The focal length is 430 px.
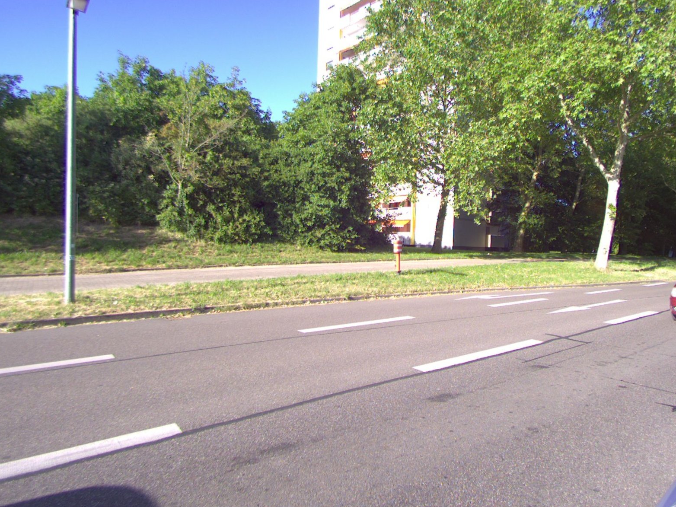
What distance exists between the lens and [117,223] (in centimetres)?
1930

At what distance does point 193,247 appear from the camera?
18636 mm

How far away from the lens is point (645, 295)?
534 inches

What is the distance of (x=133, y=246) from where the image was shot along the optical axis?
17690mm

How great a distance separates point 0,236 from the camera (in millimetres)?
16412

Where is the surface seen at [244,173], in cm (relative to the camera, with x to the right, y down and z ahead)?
(-471, -394, 2200)

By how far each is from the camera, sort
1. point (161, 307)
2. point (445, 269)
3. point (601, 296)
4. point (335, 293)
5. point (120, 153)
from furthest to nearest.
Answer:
point (120, 153), point (445, 269), point (601, 296), point (335, 293), point (161, 307)

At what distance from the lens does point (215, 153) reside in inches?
756

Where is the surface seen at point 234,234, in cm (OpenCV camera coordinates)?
(-482, -89, 2031)

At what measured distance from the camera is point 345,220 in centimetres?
2340

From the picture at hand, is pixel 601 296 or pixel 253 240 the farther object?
pixel 253 240

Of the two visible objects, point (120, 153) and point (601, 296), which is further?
point (120, 153)

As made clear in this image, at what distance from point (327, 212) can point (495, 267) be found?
8537 mm

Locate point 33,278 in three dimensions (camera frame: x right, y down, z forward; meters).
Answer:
(-9.04, 0.70, 13.31)

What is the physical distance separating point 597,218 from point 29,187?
145 feet

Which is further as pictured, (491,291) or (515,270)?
(515,270)

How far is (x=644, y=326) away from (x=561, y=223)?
3321cm

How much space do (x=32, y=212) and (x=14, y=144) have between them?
324 centimetres

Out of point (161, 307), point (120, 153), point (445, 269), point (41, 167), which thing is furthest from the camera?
point (120, 153)

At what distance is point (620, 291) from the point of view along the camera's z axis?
48.3 feet

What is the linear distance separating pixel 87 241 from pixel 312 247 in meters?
9.64

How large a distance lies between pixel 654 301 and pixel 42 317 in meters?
15.4

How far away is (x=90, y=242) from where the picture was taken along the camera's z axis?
17.2 meters
